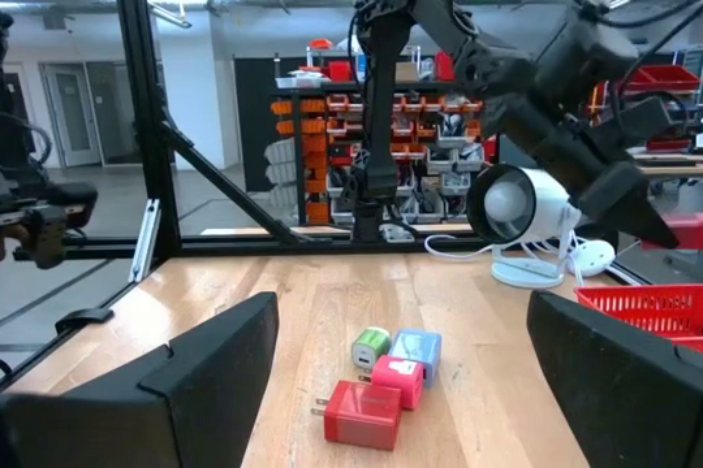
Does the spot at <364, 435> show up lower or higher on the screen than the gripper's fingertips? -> lower
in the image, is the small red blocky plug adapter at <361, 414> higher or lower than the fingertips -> lower
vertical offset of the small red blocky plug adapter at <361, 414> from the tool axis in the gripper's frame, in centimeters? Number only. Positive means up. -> -18.1
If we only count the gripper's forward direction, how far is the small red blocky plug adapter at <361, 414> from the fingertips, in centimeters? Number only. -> 15.1
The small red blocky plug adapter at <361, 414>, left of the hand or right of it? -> left
